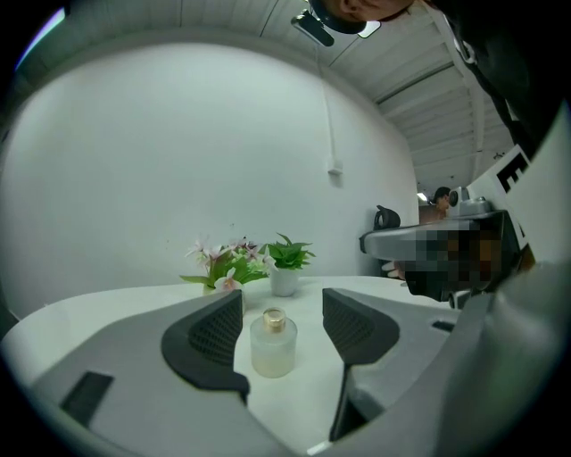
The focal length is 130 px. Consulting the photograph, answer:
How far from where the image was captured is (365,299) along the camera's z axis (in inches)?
2.66

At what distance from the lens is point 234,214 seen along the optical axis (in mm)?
502

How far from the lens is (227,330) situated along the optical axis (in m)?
0.067

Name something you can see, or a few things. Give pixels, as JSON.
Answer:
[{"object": "gold cap", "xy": [274, 317]}]

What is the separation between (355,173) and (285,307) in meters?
0.845

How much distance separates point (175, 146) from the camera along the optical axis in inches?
15.16

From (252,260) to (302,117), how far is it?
2.477ft

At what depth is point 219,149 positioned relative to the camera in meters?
0.460

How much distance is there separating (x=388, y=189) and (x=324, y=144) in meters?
0.751

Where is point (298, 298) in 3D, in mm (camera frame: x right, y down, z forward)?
(39, 222, 388)

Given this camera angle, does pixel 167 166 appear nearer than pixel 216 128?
Yes

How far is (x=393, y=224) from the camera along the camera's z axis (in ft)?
2.396

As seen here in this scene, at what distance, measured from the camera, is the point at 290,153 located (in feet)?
1.921

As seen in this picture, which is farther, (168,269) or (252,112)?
(252,112)

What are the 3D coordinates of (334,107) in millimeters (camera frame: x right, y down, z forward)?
(324, -804, 697)

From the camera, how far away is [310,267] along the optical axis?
657 millimetres

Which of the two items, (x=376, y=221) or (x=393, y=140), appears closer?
(x=376, y=221)

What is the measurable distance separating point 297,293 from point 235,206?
15.33 inches
